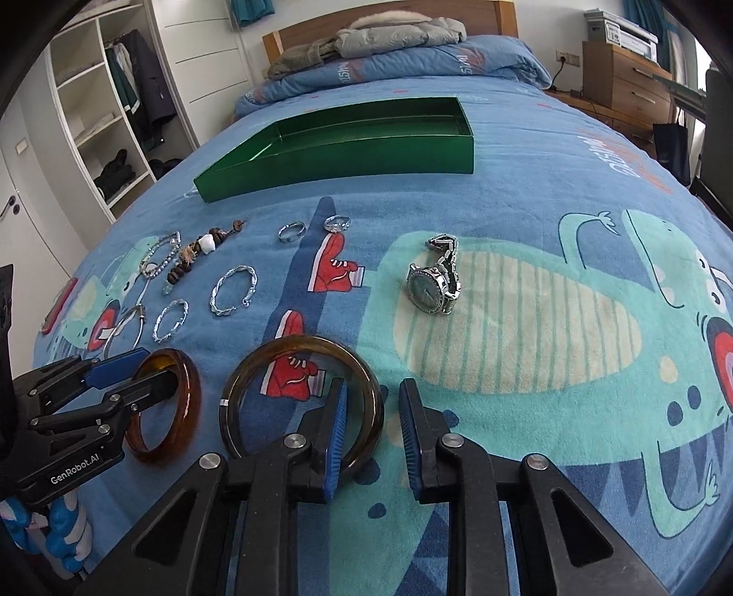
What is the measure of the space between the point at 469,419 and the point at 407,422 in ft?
0.096

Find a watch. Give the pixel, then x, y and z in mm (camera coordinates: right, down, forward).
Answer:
[432, 286], at (28, -13, 132)

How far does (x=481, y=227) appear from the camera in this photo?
16.1 cm

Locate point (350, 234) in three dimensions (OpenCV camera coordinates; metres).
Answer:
(-0.015, -0.051, 0.178)

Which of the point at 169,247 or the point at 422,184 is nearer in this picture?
the point at 422,184

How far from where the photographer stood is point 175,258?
0.752ft

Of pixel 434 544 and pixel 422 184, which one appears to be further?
pixel 422 184

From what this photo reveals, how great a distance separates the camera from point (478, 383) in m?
0.110

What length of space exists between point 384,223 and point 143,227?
0.415 meters

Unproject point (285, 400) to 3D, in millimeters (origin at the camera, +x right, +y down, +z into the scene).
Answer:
(-40, 40, 121)

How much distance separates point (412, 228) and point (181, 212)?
31.8 cm

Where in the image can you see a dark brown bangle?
[256, 361]

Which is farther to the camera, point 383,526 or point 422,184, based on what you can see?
point 422,184

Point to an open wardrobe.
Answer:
[105,118]

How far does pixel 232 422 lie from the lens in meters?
0.114

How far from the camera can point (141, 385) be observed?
0.118 metres

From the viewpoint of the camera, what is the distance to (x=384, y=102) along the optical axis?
13.24 inches

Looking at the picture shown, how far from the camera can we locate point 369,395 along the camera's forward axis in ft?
0.362

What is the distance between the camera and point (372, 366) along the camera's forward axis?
0.409 ft

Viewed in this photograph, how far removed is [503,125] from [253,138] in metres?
0.366
